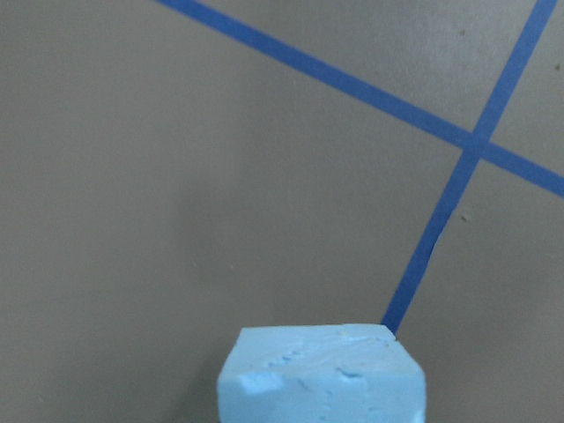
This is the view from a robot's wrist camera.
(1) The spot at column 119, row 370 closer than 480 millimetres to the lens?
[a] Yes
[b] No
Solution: a
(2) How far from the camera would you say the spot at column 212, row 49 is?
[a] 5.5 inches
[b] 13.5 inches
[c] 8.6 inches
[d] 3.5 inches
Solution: c
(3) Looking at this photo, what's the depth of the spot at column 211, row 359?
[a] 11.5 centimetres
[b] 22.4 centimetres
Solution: b
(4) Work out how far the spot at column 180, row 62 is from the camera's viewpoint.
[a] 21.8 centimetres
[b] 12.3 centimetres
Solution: a
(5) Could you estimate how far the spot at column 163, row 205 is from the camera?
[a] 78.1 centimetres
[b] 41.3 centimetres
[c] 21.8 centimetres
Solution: c
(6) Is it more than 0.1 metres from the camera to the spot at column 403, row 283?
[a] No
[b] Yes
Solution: b
